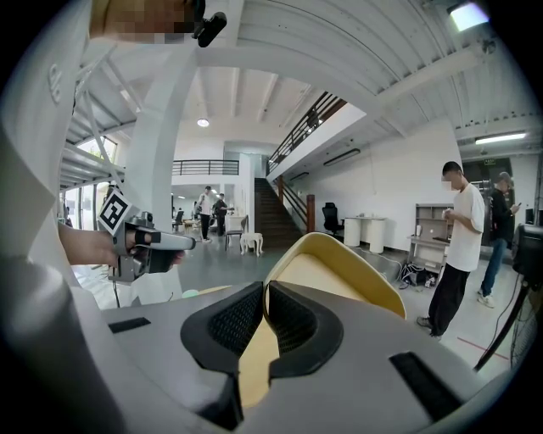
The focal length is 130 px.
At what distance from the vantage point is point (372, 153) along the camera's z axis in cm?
256.4

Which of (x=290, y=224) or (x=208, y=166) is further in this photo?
(x=208, y=166)

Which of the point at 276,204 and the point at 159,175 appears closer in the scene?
the point at 159,175

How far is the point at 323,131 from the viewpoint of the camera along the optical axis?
2.459 m

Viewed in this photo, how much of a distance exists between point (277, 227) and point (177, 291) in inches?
118.68

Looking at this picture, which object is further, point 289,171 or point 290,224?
point 289,171

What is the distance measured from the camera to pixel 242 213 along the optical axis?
3.474 metres

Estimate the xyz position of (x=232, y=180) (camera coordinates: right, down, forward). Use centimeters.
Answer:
(-187.9, -181.6, 608.1)

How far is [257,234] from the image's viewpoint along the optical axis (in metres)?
2.621

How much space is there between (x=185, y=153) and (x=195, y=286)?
673.6 cm

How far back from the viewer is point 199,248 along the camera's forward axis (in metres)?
2.968

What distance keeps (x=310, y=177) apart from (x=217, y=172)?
14.714 ft

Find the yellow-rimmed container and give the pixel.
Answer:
[339,272]

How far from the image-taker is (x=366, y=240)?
9.453 feet

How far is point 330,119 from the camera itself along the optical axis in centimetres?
218.9

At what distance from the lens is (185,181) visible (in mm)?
5418

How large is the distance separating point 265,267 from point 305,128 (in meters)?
4.230

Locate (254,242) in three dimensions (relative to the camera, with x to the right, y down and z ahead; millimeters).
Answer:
(-334, 568, 2810)
